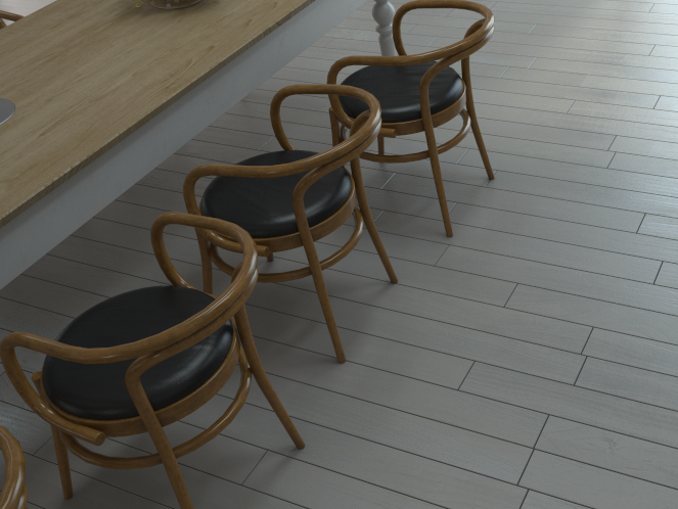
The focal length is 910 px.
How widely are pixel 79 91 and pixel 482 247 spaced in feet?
4.67

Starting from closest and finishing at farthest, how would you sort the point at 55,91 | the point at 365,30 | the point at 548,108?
the point at 55,91 → the point at 548,108 → the point at 365,30

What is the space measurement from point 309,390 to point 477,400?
0.50 metres

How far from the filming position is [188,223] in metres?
2.29

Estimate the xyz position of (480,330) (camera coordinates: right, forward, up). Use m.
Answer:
(0.44, 2.83, -0.24)

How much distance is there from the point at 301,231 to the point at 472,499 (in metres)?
0.87

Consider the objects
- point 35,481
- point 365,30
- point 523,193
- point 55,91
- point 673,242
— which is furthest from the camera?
point 365,30

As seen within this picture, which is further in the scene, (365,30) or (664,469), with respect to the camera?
(365,30)

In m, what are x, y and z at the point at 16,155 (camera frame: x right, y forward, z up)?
(-0.86, 2.49, 0.26)

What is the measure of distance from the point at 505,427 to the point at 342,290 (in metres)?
0.84

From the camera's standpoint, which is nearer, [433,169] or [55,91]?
[55,91]

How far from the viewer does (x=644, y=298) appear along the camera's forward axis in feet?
9.27

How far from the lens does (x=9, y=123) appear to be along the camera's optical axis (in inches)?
105

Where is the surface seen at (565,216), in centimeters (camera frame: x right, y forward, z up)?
(82, 326, 14)

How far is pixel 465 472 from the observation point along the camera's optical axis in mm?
2391

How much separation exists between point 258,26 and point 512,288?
3.99ft

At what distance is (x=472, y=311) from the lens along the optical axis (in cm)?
291

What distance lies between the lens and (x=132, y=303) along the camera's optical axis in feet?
7.85

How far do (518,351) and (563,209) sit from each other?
78 centimetres

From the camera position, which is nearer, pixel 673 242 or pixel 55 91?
pixel 55 91

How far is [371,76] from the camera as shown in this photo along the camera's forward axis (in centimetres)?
330

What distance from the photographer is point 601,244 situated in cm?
309

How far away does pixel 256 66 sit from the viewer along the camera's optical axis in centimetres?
305
